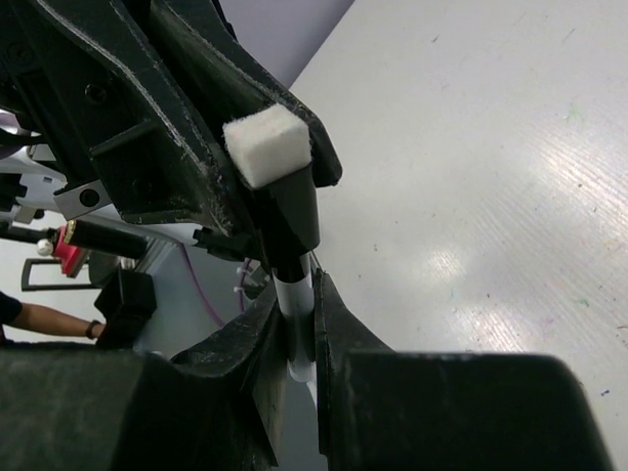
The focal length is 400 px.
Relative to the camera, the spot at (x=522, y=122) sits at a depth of 0.40 m.
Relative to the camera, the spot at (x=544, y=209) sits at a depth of 0.37 m.
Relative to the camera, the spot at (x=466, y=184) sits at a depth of 0.43 m.
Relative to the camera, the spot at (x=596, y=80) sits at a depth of 0.36 m.
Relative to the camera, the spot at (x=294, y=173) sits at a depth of 0.07 m.
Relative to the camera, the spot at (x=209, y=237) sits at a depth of 0.50 m.
